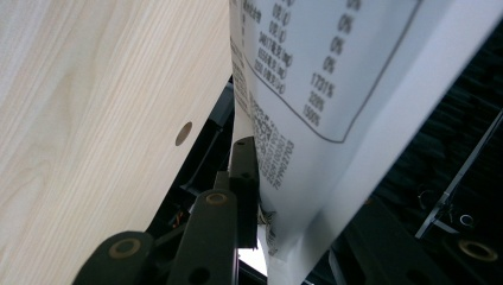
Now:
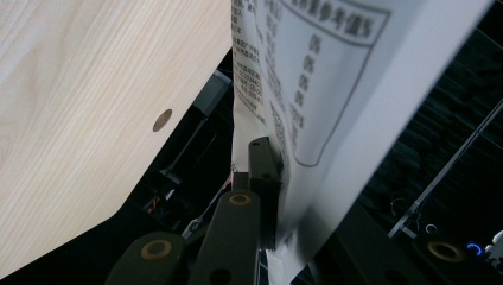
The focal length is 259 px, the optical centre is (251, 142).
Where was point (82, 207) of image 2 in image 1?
[115, 226]
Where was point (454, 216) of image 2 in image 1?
[490, 204]
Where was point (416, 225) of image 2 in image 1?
[449, 216]
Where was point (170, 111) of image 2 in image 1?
[190, 123]
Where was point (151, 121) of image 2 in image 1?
[173, 136]
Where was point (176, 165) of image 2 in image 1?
[195, 179]
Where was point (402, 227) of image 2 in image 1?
[434, 220]
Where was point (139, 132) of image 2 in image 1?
[163, 147]
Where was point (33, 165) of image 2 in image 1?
[71, 188]
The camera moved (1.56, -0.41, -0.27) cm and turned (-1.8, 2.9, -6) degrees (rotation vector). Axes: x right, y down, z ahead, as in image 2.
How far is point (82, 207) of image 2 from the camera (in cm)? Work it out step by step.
Match in image 1: (115, 226)
Lens distortion: small
Corrected for the turn = (115, 226) rotated by (1.8, -2.9, 6) degrees = (91, 204)
Disparity in x = 91 - 82 = 9 px, too small to triangulate
Estimated depth ≈ 39.0 cm
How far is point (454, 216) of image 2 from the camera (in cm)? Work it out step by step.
Match in image 1: (490, 204)
Lens distortion: small
Corrected for the turn = (490, 204) rotated by (1.8, -2.9, 6) degrees = (458, 216)
Disparity in x = 458 - 454 = 4 px, too small to triangulate
Estimated depth ≈ 154.7 cm
